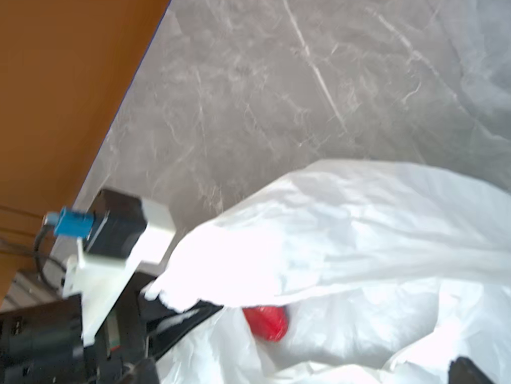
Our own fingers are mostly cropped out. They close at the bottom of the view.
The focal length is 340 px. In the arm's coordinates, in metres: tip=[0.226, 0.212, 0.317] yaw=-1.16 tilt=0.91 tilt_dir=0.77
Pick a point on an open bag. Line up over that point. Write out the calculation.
Open bag: pixel (381, 229)
Spot straight below the gripper: (419, 333)
Offset right in the image: about 0.010 m, ignoring height (the point only appears left of the landing spot because of the viewpoint)
Offset up in the image: about 0.057 m
Image right, in the arm's axes = (cos(yaw), sin(yaw)) = (cos(-1.16), sin(-1.16)) = (0.399, -0.917)
Image up, in the arm's axes = (-sin(yaw), cos(yaw)) = (0.917, 0.399)
Move = offset right * image right + offset up * image up = 0.010 * (0.399, -0.917) + 0.057 * (0.917, 0.399) = (0.056, 0.014) m
New position = tip + move = (0.226, 0.212) + (0.056, 0.014) = (0.282, 0.226) m
Length of the move = sqrt(0.056^2 + 0.014^2) = 0.058 m
Already lined up (within 0.02 m)? 0.058 >= 0.02, so no
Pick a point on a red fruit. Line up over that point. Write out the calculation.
Red fruit: pixel (265, 324)
Spot straight below the gripper: (419, 333)
Offset right in the image: about -0.169 m
Offset up in the image: about 0.009 m
Image right, in the arm's axes = (cos(yaw), sin(yaw)) = (cos(-1.16), sin(-1.16)) = (0.399, -0.917)
Image up, in the arm's axes = (-sin(yaw), cos(yaw)) = (0.917, 0.399)
Move = offset right * image right + offset up * image up = -0.169 * (0.399, -0.917) + 0.009 * (0.917, 0.399) = (-0.059, 0.159) m
New position = tip + move = (0.226, 0.212) + (-0.059, 0.159) = (0.167, 0.371) m
Length of the move = sqrt((-0.059)^2 + 0.159^2) = 0.170 m
Already lined up (within 0.02 m)? 0.170 >= 0.02, so no
